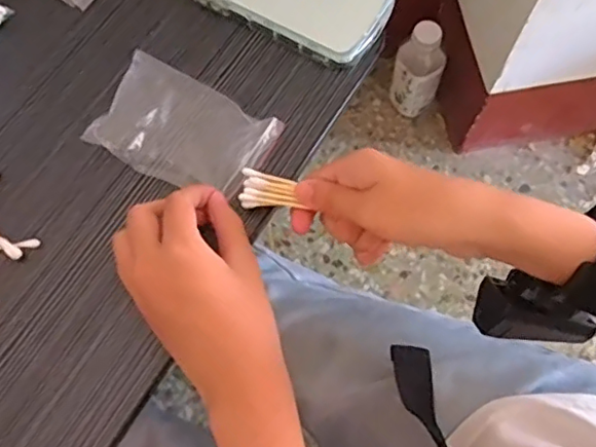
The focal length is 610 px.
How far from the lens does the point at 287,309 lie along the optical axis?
574mm

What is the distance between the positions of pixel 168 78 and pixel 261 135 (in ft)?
0.255

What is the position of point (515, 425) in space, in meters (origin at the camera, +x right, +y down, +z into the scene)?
(0.145, 0.134, 0.407)

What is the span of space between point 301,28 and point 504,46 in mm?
400

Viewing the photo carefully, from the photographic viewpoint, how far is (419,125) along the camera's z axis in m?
0.965

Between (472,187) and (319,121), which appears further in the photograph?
(319,121)

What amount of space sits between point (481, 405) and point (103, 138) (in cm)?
32.0

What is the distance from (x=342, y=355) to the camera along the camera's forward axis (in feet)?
1.702

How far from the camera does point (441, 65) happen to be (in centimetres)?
85.2

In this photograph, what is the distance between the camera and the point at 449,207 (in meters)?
0.322

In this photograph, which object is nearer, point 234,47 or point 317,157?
point 234,47

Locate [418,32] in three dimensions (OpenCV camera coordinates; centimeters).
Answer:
(16.3, -25.8, 81.6)

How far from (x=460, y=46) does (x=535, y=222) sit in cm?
60.3

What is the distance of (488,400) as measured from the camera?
0.441 m

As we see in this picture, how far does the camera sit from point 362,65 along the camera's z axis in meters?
0.435

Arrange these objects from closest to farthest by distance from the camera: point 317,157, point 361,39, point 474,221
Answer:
point 474,221 → point 361,39 → point 317,157

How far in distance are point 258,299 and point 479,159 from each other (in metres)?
0.695

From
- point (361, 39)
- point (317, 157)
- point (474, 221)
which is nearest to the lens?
point (474, 221)

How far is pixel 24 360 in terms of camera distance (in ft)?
1.217

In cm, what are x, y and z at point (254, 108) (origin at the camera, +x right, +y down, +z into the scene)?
(-3.0, -8.1, 42.9)

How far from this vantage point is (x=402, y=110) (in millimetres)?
962

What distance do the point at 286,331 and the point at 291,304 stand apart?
2.7cm

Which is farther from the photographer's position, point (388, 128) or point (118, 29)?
point (388, 128)
